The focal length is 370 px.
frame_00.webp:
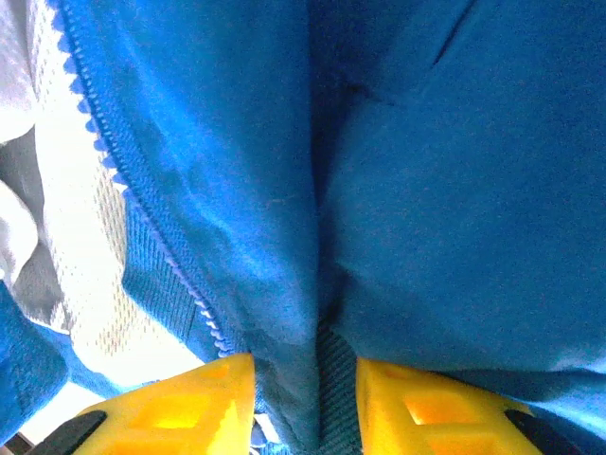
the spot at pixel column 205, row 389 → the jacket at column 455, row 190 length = 5.9 cm
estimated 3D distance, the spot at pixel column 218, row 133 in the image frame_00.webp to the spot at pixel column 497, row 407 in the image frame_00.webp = 7.0 cm
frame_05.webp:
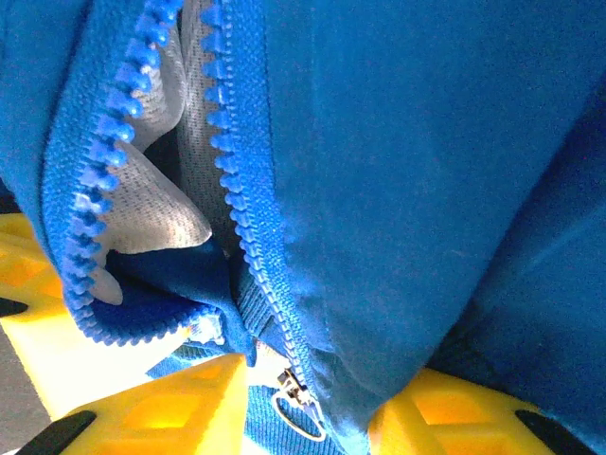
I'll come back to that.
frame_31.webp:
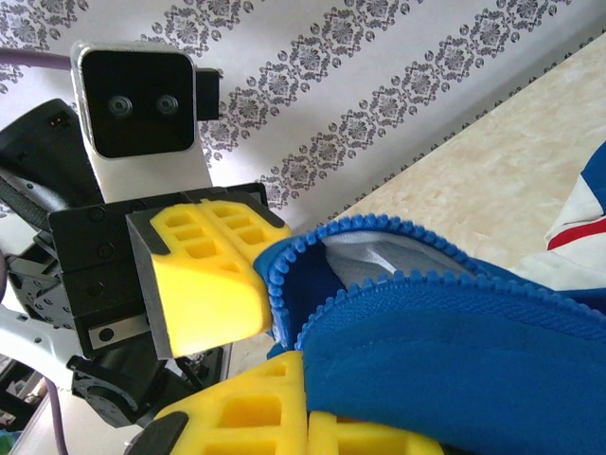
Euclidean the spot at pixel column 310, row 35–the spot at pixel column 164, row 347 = 53.0 cm
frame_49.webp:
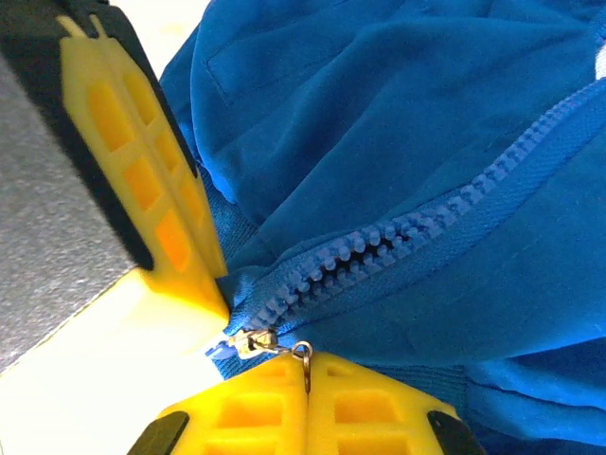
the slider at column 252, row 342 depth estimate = 9.3 cm
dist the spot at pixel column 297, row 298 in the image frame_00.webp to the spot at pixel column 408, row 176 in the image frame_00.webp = 3.2 cm
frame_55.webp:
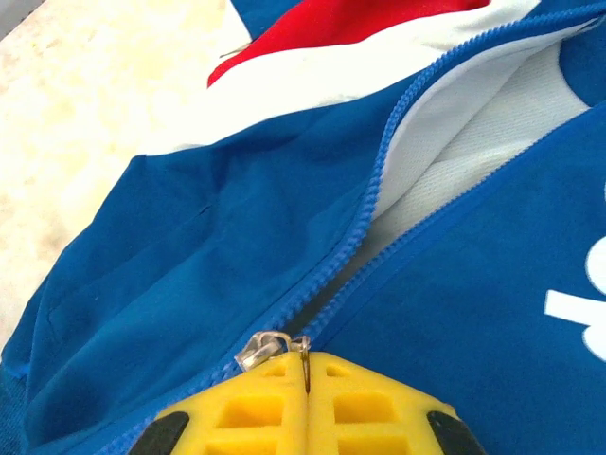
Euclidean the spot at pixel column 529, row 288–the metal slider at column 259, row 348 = 13.0 cm
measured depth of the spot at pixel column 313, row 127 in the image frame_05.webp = 6.7 cm
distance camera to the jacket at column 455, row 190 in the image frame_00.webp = 6.3 cm
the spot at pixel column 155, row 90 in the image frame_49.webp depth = 8.4 cm
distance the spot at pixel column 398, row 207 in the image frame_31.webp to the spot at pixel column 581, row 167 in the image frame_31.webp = 20.5 cm
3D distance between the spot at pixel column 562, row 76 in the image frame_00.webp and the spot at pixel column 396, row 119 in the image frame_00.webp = 2.3 cm
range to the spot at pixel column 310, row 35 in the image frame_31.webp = 54.2 cm
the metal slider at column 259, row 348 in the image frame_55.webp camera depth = 9.5 cm
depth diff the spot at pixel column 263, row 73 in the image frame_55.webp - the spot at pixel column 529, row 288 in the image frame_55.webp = 6.1 cm
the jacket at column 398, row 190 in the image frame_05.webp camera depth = 6.1 cm
